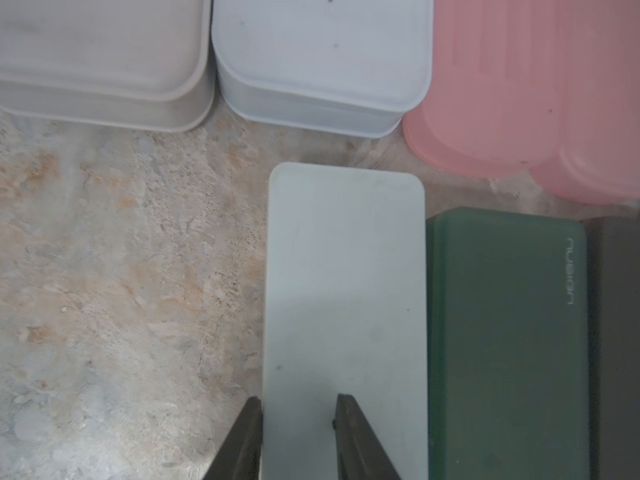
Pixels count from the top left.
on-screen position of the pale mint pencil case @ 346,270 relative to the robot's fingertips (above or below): above
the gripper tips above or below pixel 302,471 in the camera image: above
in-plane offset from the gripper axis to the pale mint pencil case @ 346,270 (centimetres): right: 1.6; up: 3.9
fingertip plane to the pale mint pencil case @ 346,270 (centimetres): 2.1
